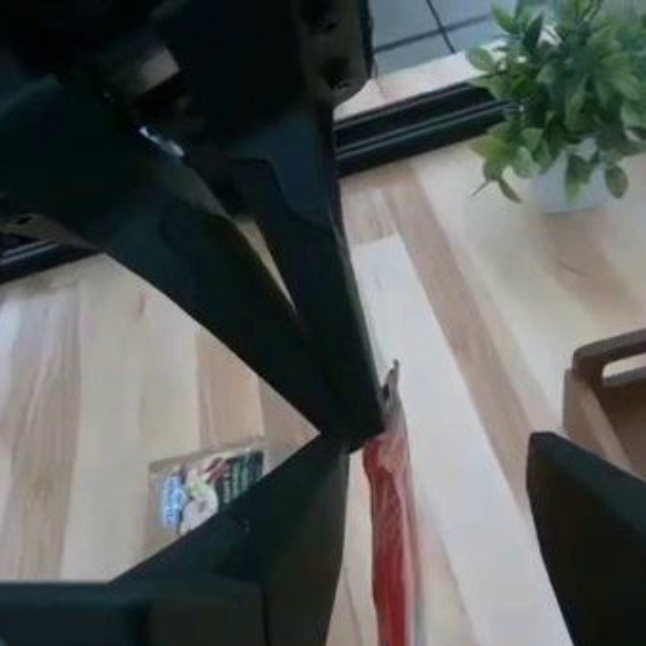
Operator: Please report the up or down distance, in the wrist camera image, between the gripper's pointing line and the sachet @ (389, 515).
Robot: Shift 0.023 metres down to line up.
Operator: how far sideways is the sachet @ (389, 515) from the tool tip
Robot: Around 0.008 metres to the left.
